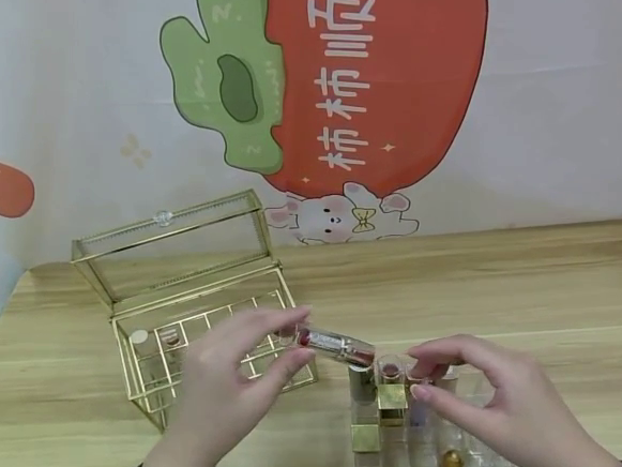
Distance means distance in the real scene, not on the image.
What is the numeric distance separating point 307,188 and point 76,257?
0.981ft

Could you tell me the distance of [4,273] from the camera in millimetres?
702

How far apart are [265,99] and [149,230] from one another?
0.622 feet

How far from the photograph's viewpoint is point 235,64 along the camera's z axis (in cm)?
49.4

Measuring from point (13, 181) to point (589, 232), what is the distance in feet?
2.317

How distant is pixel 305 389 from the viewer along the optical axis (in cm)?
54.9

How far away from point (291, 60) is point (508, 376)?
1.303ft

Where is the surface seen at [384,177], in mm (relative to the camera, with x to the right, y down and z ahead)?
(87, -74, 613)

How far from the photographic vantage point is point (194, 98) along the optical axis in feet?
1.738

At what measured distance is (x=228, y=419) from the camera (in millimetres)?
323

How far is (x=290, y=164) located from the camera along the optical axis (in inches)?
25.06

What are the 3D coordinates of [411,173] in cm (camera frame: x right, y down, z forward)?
(11.8, -7.8, 60.7)

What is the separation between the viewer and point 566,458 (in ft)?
1.045

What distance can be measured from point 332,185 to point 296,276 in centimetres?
13.9

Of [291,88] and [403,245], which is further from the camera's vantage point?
[403,245]

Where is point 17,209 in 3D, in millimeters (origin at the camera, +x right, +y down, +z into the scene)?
(-350, -32, 587)

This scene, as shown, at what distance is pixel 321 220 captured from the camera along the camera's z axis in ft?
2.232

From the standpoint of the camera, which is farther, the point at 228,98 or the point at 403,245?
the point at 403,245

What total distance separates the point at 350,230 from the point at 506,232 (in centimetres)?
20.8

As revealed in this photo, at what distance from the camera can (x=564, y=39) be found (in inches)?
18.72

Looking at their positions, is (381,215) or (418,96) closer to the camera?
(418,96)
